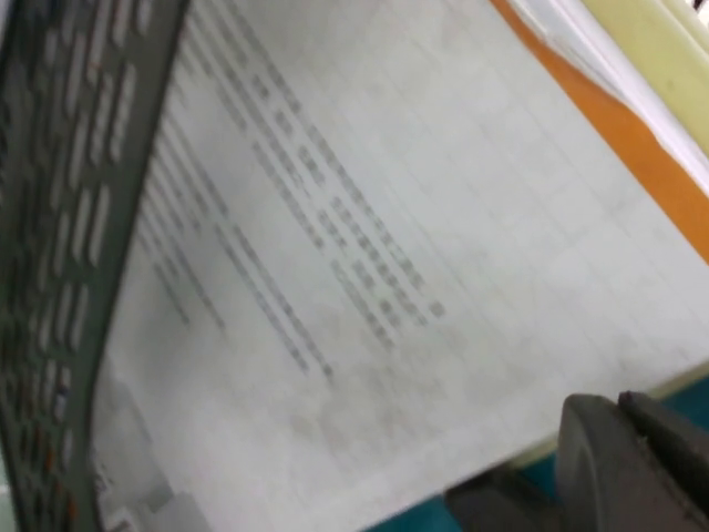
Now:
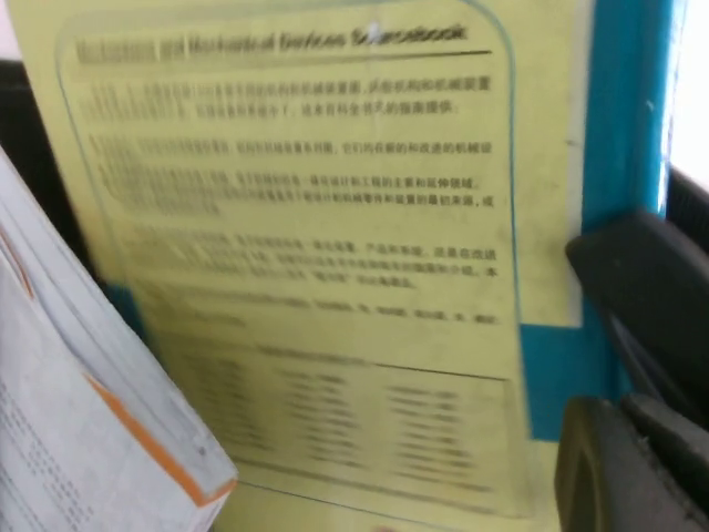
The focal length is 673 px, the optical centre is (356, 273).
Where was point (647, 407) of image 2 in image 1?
on the gripper
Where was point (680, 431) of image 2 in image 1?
on the gripper
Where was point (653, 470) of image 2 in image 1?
on the gripper
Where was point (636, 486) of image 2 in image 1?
on the gripper
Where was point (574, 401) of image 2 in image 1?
on the gripper
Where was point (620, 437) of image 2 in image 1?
on the gripper
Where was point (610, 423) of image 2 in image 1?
on the gripper
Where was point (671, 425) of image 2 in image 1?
on the gripper
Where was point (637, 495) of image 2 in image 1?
on the gripper
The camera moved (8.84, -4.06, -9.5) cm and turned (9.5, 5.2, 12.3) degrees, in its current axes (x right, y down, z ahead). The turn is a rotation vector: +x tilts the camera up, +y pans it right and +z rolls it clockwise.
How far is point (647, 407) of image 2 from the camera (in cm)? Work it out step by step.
Match in image 1: it moves with the camera, so can't triangulate
Depth by eye ≈ 10.7 cm
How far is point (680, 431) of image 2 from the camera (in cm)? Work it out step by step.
Match in image 1: it moves with the camera, so can't triangulate
Depth by eye ≈ 9.8 cm
